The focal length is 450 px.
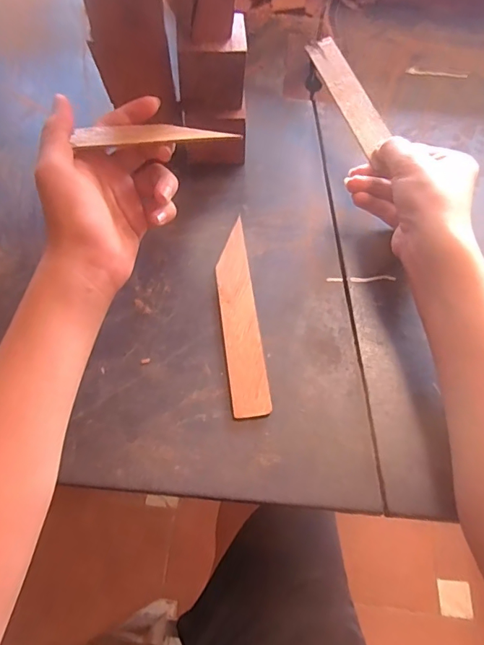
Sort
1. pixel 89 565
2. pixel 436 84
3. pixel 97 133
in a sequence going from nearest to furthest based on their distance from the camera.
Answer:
pixel 97 133 → pixel 436 84 → pixel 89 565

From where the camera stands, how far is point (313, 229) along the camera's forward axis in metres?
0.401

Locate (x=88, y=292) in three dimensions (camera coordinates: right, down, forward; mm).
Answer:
(-100, -19, 293)

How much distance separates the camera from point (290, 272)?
1.243 ft

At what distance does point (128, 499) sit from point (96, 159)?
0.873 meters

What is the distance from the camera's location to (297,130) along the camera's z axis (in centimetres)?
45.4

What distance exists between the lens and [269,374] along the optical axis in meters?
0.338

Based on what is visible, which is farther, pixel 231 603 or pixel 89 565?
pixel 89 565

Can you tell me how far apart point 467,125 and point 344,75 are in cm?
14.2

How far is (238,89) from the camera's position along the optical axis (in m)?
0.375

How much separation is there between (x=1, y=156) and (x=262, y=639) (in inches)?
19.83

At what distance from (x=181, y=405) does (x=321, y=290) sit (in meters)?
0.146

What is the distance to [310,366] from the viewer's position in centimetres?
34.2

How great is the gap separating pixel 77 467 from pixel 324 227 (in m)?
0.278

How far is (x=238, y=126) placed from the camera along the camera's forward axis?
396 millimetres

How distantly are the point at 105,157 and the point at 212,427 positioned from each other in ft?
0.700

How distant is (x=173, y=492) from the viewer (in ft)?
0.997

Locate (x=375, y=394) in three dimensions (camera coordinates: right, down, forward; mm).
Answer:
(98, 53, 333)

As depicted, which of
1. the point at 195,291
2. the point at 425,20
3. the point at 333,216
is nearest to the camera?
the point at 195,291

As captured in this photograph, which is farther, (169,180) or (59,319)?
(169,180)

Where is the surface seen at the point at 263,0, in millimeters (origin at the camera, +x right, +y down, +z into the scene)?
(26, -391, 546)

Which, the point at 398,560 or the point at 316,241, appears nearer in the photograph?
the point at 316,241

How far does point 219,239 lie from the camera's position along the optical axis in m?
0.390
